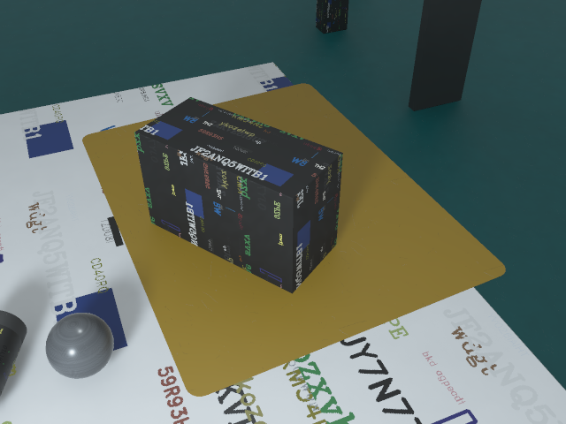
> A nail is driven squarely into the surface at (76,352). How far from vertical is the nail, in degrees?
52
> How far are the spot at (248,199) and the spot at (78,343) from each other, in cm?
20.0
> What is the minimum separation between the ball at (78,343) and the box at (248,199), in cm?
15.1
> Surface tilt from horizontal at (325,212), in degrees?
90
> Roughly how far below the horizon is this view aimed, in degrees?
40
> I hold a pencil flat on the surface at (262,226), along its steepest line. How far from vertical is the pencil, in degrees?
0
